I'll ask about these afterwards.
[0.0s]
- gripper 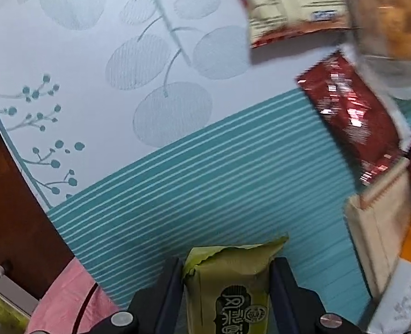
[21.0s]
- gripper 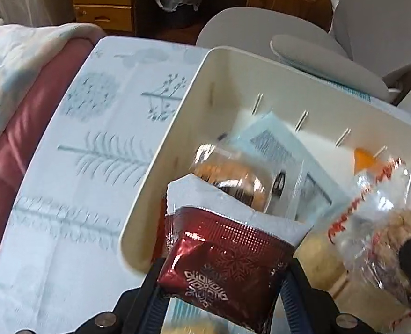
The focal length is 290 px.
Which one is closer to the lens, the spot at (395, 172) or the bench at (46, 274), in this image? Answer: the spot at (395, 172)
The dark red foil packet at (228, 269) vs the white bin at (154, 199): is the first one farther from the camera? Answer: no
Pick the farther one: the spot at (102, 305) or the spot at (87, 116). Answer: the spot at (87, 116)
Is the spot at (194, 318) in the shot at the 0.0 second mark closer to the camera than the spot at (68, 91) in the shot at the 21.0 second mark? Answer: yes
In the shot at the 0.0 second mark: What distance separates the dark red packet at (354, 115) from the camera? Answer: 160 mm
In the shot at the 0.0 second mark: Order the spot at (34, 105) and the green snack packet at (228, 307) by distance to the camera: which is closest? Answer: the green snack packet at (228, 307)
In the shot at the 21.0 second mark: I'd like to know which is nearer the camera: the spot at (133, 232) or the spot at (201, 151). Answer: the spot at (133, 232)
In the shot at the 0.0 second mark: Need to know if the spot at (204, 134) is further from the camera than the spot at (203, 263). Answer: yes
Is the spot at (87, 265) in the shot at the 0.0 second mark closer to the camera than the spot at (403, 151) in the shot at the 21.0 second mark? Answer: yes
